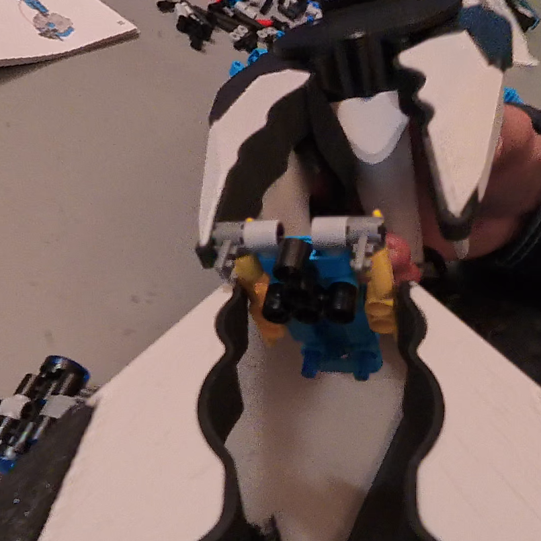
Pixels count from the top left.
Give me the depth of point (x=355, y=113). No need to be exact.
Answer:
~0.22 m
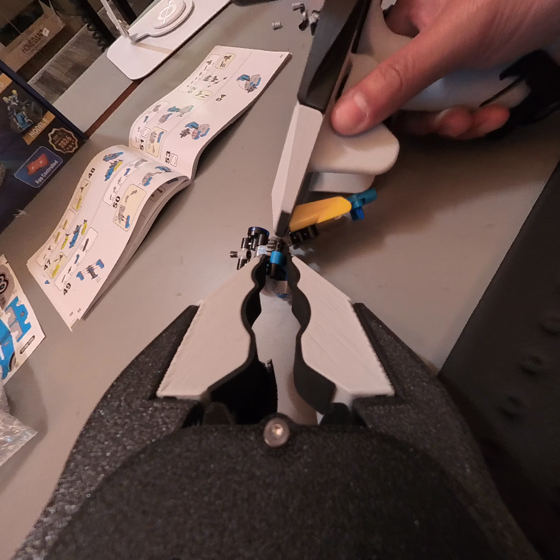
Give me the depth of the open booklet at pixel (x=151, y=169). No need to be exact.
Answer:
~0.24 m
